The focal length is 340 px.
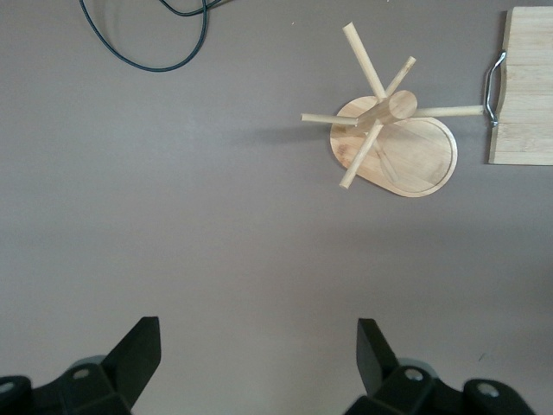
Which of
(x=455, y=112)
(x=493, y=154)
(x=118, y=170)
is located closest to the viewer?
(x=455, y=112)

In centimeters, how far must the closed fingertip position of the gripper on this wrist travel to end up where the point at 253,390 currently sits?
57.7

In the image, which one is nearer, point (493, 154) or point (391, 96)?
point (391, 96)

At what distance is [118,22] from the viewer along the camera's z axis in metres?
0.568

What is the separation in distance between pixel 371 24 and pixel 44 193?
656 millimetres

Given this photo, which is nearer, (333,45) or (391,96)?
(391,96)

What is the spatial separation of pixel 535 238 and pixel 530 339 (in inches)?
7.47

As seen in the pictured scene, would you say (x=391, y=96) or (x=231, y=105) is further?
(x=231, y=105)

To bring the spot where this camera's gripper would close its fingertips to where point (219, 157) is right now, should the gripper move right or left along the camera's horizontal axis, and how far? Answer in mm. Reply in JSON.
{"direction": "left", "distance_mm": 96}

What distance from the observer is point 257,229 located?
609mm

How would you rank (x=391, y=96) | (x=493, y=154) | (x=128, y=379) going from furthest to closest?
(x=493, y=154)
(x=391, y=96)
(x=128, y=379)

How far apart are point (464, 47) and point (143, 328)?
0.623 m

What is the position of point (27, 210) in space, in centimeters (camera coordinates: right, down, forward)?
(-47.8, -0.1, 63.0)

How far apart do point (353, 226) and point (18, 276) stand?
65.5 cm

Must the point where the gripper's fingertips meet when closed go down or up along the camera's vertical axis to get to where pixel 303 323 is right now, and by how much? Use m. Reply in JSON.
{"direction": "down", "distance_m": 0.150}

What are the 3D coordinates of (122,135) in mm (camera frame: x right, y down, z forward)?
(-282, -136, 597)

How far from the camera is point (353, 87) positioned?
22.08 inches

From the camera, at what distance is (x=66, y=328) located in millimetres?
664

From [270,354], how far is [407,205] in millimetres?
381

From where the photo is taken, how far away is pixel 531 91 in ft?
1.734

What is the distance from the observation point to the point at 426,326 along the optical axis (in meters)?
0.617

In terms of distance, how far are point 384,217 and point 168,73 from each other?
1.482 ft

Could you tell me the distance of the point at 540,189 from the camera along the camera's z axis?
0.566 m

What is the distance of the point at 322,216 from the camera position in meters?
0.598

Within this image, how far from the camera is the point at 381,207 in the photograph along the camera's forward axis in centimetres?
58.8

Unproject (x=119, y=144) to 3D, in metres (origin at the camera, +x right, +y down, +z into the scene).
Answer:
(-0.287, -0.120, 0.600)

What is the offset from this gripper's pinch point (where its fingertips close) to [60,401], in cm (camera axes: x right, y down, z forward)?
(-5.3, -0.7, -6.8)
